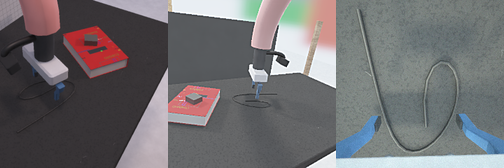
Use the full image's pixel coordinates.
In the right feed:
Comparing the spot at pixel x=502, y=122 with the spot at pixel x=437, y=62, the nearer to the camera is the spot at pixel x=437, y=62.
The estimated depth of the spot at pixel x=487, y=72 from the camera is 15.5 cm.
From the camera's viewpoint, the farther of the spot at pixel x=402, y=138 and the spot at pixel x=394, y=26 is the spot at pixel x=402, y=138.
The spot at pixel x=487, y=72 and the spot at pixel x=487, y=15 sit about 6.4 cm from each other.
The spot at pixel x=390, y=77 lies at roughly 15.0 cm from the camera.
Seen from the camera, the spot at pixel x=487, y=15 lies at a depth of 13.3 cm.
